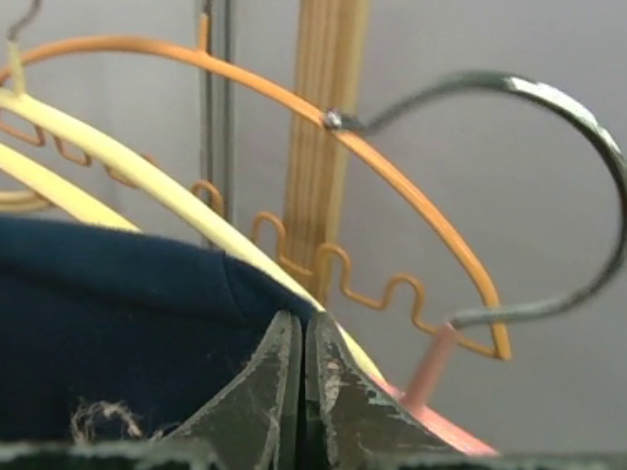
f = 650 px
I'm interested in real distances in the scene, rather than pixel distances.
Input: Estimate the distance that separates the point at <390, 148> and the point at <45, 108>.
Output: That's roughly 422 millimeters.
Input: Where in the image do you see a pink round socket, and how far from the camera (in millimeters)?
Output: I don't see a pink round socket.
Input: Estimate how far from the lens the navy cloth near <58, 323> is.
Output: 192 millimeters from the camera.
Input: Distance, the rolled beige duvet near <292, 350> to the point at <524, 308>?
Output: No rolled beige duvet in view, so I can't say.
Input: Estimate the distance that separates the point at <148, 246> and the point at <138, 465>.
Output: About 149 millimeters, straight-line.
